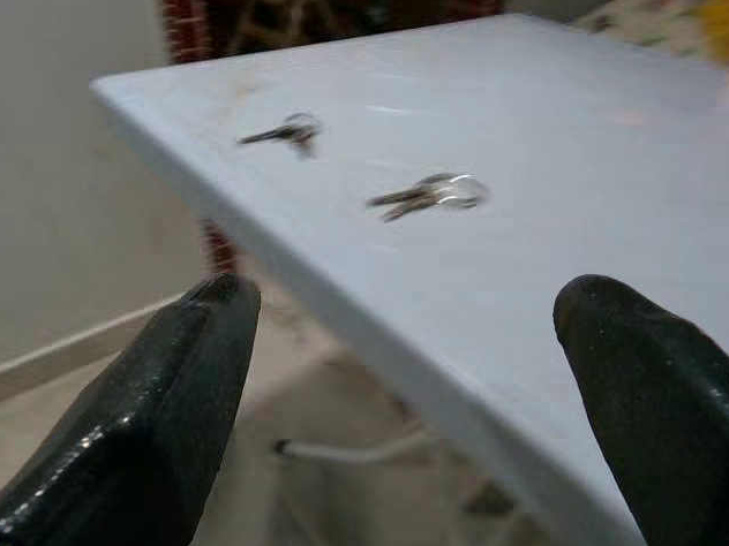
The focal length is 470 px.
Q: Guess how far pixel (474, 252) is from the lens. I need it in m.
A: 0.272 metres
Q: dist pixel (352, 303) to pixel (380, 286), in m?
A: 0.020 metres
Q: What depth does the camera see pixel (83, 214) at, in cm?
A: 88.7 centimetres
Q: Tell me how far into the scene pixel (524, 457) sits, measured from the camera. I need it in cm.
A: 17.3 centimetres
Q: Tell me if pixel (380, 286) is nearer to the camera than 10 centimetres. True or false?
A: false
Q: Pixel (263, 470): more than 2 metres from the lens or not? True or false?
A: false
